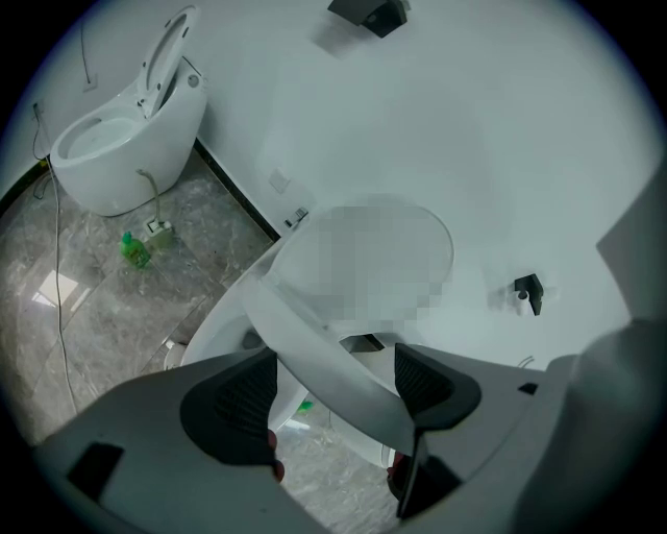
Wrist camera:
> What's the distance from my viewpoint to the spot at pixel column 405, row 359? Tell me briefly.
That's 74 mm.
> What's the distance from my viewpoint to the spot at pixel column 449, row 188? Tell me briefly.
That's 385 mm.
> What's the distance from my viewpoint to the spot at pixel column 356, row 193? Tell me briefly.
That's 530 mm.
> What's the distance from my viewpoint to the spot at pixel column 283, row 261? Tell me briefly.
That's 366 mm.
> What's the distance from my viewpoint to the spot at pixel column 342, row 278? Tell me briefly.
That's 359 mm.
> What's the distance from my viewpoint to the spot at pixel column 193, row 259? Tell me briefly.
That's 593 mm.
